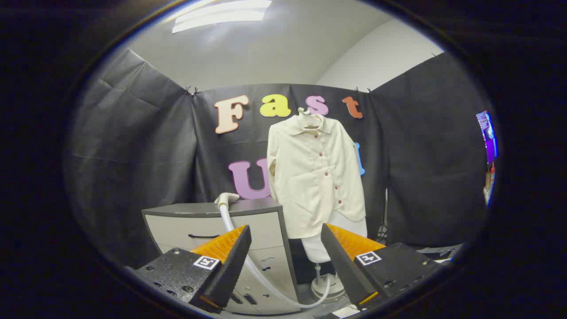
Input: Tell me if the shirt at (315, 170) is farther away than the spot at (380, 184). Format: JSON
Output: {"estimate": false}
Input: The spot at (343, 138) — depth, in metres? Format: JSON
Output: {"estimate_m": 0.725}
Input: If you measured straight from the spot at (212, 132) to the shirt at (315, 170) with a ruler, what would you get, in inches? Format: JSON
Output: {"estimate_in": 30.6}
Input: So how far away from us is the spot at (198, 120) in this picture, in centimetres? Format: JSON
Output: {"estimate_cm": 90.5}
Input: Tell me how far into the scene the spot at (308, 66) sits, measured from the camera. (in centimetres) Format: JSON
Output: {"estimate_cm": 191.3}
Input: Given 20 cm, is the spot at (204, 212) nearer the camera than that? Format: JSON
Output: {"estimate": false}
